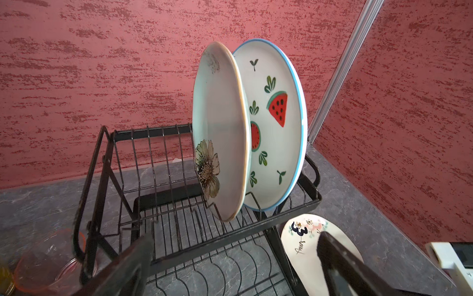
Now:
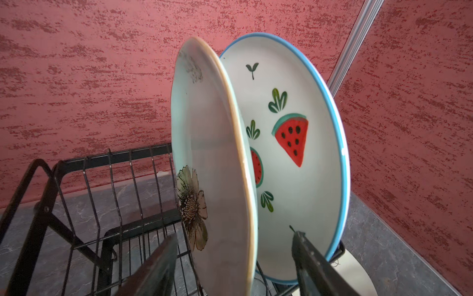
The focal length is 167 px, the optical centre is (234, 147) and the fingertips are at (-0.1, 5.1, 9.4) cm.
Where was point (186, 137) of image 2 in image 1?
[204, 118]
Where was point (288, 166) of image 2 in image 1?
[276, 127]
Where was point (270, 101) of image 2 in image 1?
[265, 85]
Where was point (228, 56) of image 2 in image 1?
[237, 55]
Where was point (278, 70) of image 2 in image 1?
[271, 63]
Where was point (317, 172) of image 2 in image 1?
[292, 128]
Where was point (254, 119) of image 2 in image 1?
[255, 100]
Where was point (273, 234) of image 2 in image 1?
[267, 179]
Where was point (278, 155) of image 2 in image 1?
[270, 122]
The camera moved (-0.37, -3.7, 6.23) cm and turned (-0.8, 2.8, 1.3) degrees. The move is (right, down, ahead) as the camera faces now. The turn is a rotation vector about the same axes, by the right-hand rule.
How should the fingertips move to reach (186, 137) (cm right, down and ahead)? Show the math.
Match in image 1: (204, 118)
Lens distortion: small, but non-square pixels can throw off triangulation
Estimated depth ≈ 19.0 cm
Right of the camera = (x − centre x) × depth ÷ focal length = (186 − 234) × 19.0 ÷ 167 = -5.5 cm
Down from the camera = (y − centre y) × depth ÷ focal length = (137 − 147) × 19.0 ÷ 167 = -1.1 cm
Offset = (right, down, depth) − fingertips = (-5.5, -1.1, 19.0) − (-0.1, 5.1, 9.4) = (-5.4, -6.2, 9.6) cm
If I closed now, would that point be between the fingertips? no
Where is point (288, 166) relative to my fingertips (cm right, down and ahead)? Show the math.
Match in image 1: (276, 127)
Lens distortion: small, but non-square pixels can throw off triangulation
Estimated depth ≈ 12.6 cm
Right of the camera = (x − centre x) × depth ÷ focal length = (288 − 234) × 12.6 ÷ 167 = 4.1 cm
Down from the camera = (y − centre y) × depth ÷ focal length = (166 − 147) × 12.6 ÷ 167 = 1.4 cm
Offset = (right, down, depth) − fingertips = (4.1, 1.4, 12.6) − (-0.1, 5.1, 9.4) = (4.2, -3.7, 3.2) cm
If I closed now, would that point be between the fingertips? no
